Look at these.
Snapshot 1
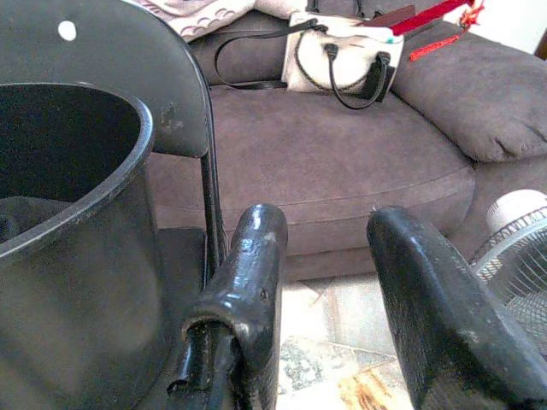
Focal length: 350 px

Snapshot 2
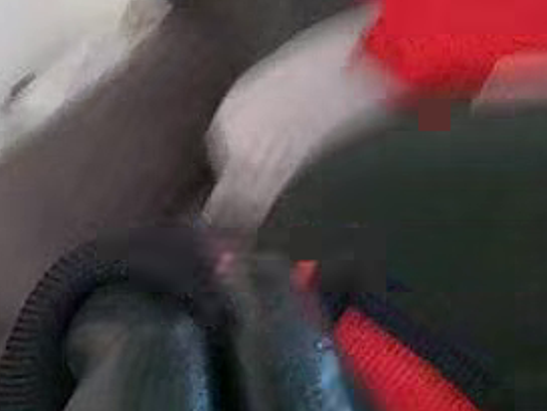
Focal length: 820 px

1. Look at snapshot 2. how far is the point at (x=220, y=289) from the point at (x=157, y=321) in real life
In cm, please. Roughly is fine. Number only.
1
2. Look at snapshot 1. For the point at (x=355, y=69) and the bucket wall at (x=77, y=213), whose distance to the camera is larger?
point at (x=355, y=69)
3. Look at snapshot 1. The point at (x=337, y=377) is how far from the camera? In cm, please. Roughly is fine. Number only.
75
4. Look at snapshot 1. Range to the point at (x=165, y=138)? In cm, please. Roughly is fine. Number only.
44
